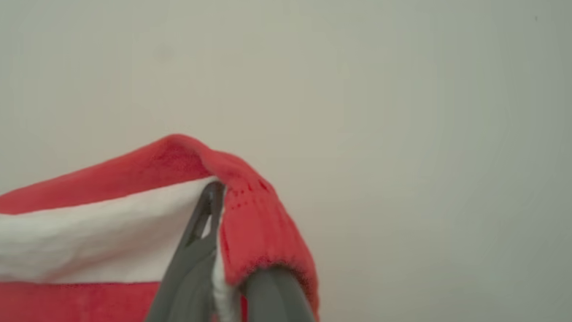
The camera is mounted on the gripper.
Seen from the camera, point <17, 94> lies further off than point <341, 225> by about 0.037 m.
Seen from the camera, point <28, 57> lies further off than point <486, 152> by about 0.042 m.
Seen from the camera, point <468, 41> lies further off than point <392, 194> by about 0.048 m.
The distance separating point <28, 57> and point <341, 225> is roughly 0.275 m.
The scene depth at point <473, 285> is 0.231 m.
The Euclidean distance from point <473, 285> to point <486, 152> measures 0.083 m.
Straight-line distance, point <392, 194> to point <468, 41>: 0.134 m.
